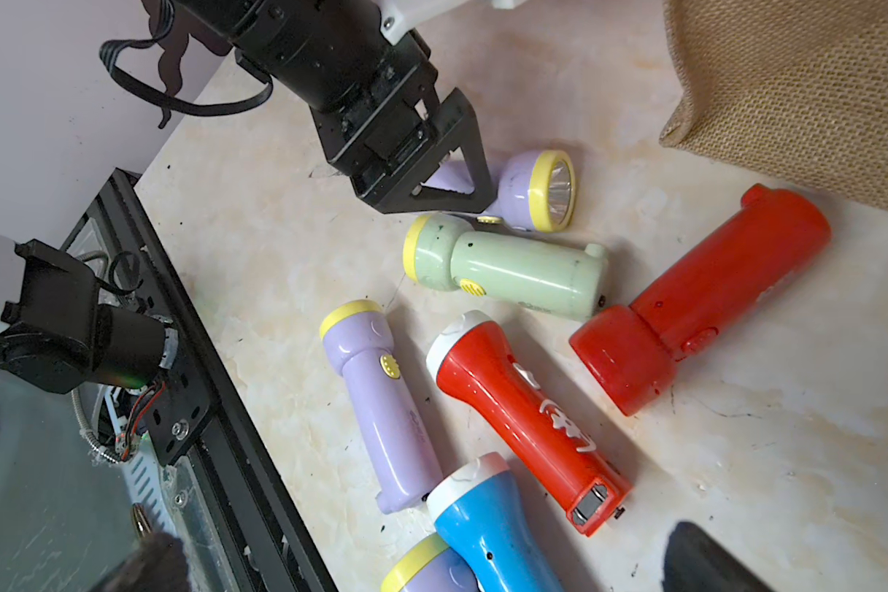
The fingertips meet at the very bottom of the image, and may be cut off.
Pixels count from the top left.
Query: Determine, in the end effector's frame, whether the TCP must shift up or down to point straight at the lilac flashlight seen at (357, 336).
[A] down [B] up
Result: A
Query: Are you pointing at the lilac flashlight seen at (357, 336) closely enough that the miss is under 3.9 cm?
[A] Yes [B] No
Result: B
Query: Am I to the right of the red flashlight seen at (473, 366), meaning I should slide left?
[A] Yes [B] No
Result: B
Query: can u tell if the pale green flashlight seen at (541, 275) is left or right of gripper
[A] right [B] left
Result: A
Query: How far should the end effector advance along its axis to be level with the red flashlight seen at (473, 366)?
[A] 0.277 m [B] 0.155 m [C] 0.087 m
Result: B
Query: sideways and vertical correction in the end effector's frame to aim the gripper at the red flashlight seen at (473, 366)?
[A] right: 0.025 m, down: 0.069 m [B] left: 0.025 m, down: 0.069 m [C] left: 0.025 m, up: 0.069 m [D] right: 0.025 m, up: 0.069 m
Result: A
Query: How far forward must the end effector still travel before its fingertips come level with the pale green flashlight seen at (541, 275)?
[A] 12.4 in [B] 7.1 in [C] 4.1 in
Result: B
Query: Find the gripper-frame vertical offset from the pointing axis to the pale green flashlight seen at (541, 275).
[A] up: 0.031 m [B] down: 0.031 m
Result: B
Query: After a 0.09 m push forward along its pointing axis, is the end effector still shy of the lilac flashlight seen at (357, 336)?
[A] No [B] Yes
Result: B
